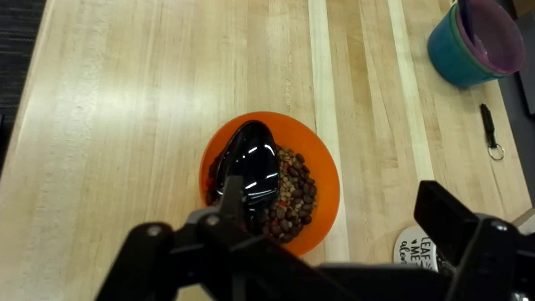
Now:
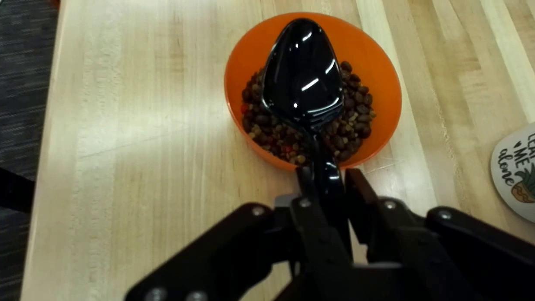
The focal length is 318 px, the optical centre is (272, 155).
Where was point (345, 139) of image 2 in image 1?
[290, 223]
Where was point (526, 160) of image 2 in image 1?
[418, 257]
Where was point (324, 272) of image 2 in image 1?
on the gripper
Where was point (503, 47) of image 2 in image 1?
[416, 151]
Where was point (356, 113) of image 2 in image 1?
[301, 201]
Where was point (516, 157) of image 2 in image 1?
[411, 252]
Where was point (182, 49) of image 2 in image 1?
[156, 112]
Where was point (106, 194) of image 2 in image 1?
[60, 251]
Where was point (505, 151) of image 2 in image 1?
[405, 243]
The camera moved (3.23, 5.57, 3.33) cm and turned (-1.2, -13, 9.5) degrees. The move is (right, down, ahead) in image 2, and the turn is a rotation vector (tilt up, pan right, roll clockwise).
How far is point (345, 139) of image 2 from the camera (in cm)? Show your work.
In image 1: (290, 223)
Lens distortion: small
Corrected for the turn = (290, 223) rotated by (1.2, 13, -9.5) degrees = (375, 209)
Shift in y = 209 − 139 = 70 px
Pixels from centre = 209 − 155 = 54 px
Depth = (focal length × move down − pixels from centre × move ahead) ÷ shift = (318 × 5.57 − 54 × 3.33) ÷ 70 = (1771.26 − 179.82) ÷ 70 = 1591.44 ÷ 70 = 22.7 cm
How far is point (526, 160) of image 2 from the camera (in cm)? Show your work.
In image 1: (418, 257)
Lens distortion: small
Corrected for the turn = (418, 257) rotated by (1.2, 13, -9.5) degrees = (534, 229)
Shift in y = 229 − 160 = 69 px
Pixels from centre = 229 − 155 = 74 px
Depth = (focal length × move down − pixels from centre × move ahead) ÷ shift = (318 × 5.57 − 74 × 3.33) ÷ 69 = (1771.26 − 246.42) ÷ 69 = 1524.84 ÷ 69 = 22.1 cm
